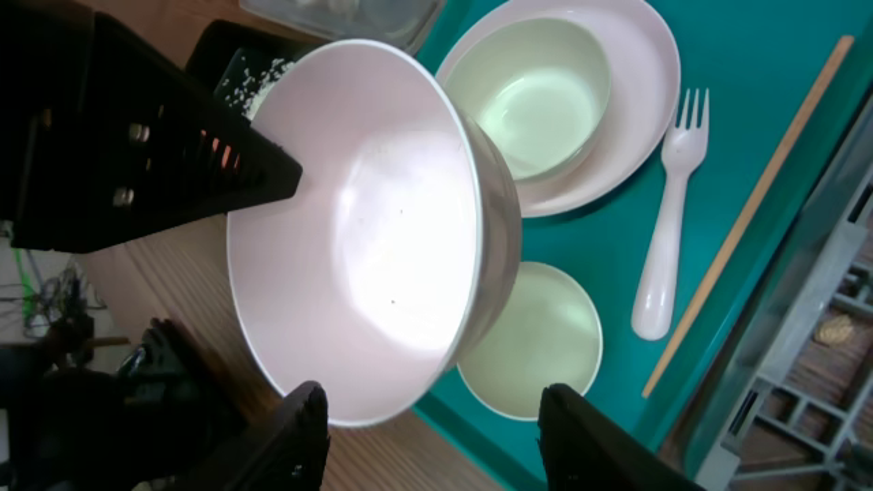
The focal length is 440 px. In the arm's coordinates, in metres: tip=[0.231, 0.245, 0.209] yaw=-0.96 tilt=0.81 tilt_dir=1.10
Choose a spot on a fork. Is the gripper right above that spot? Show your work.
Fork: pixel (686, 138)
Where the gripper would land: (583, 378)
Offset right in the image ≈ 0.076 m
Offset up in the image ≈ 0.147 m
Image right, in the arm's axes = (cos(yaw), sin(yaw)) = (cos(-0.96), sin(-0.96)) = (0.574, -0.819)
Image up, in the arm's axes = (-sin(yaw), cos(yaw)) = (0.819, 0.574)
Move = offset right × image right + offset up × image up = 0.076 × (0.574, -0.819) + 0.147 × (0.819, 0.574) = (0.164, 0.022) m
Target = tip + move = (0.231, 0.245) + (0.164, 0.022) = (0.395, 0.267) m
Distance to move = √(0.164² + 0.022²) = 0.165 m
Lined up (within 0.02 m)? 0.165 ≥ 0.02, so no
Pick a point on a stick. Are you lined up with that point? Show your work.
Stick: pixel (843, 45)
Where the gripper would land: (583, 378)
Offset right in the image ≈ 0.161 m
Offset up in the image ≈ 0.188 m
Image right, in the arm's axes = (cos(yaw), sin(yaw)) = (cos(-0.96), sin(-0.96)) = (0.574, -0.819)
Image up, in the arm's axes = (-sin(yaw), cos(yaw)) = (0.819, 0.574)
Move = offset right × image right + offset up × image up = 0.161 × (0.574, -0.819) + 0.188 × (0.819, 0.574) = (0.246, -0.024) m
Target = tip + move = (0.231, 0.245) + (0.246, -0.024) = (0.477, 0.221) m
Distance to move = √(0.246² + (-0.024)²) = 0.247 m
Lined up (within 0.02 m)? 0.247 ≥ 0.02, so no
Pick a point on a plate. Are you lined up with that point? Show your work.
Plate: pixel (629, 27)
Where the gripper would land: (583, 378)
Offset right in the image ≈ 0.052 m
Offset up in the image ≈ 0.230 m
Image right, in the arm's axes = (cos(yaw), sin(yaw)) = (cos(-0.96), sin(-0.96)) = (0.574, -0.819)
Image up, in the arm's axes = (-sin(yaw), cos(yaw)) = (0.819, 0.574)
Move = offset right × image right + offset up × image up = 0.052 × (0.574, -0.819) + 0.230 × (0.819, 0.574) = (0.218, 0.089) m
Target = tip + move = (0.231, 0.245) + (0.218, 0.089) = (0.449, 0.334) m
Distance to move = √(0.218² + 0.089²) = 0.235 m
Lined up (within 0.02 m)? 0.235 ≥ 0.02, so no
